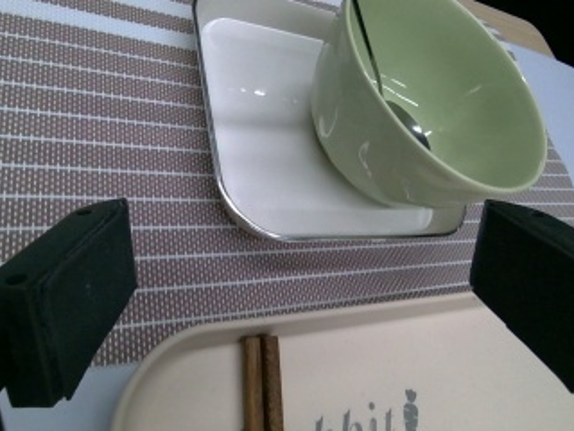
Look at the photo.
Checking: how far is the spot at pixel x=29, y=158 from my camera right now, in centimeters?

14.3 cm

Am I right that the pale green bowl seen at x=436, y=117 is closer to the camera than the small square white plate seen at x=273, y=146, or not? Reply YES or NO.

NO

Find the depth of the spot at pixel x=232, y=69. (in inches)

8.2 in

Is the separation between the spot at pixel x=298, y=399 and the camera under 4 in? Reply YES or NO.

NO

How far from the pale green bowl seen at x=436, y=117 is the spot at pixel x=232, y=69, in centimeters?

12.5 cm

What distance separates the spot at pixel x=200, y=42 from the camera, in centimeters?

18.9 cm

